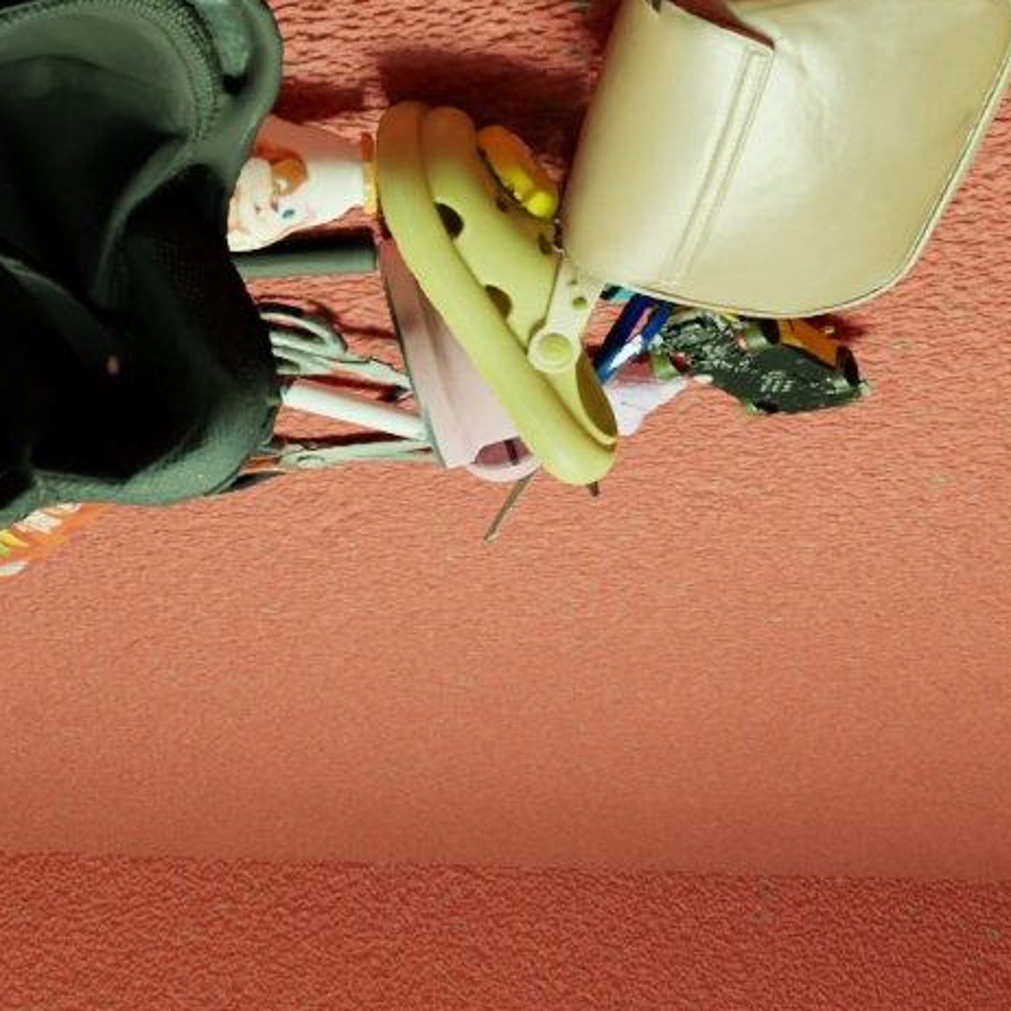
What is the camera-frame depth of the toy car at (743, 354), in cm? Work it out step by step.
Edge pixels: (645, 356), (862, 376)
Physical size parallel to the image plane ~ 11.8 cm
Apparent size = sqrt((862 - 645)**2 + (376 - 356)**2) = 218 px
Focal length ~ 2010 px
Depth = focal length * physical size / apparent size = 2010 * 11.8 / 218 = 108.8 cm
